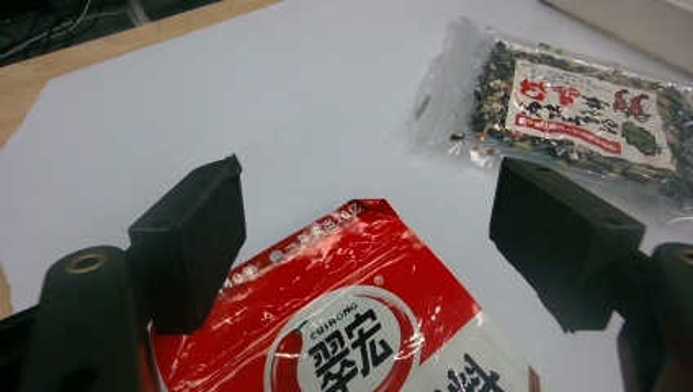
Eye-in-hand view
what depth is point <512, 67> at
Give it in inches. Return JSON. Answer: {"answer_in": 12.5}
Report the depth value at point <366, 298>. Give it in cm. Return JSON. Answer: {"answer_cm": 20.0}
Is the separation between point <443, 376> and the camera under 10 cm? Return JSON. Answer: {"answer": false}
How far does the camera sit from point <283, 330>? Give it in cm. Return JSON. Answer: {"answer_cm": 18.7}
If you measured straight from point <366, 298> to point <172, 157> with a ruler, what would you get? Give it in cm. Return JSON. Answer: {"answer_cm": 17.5}
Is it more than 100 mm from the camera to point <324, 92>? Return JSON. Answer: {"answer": true}
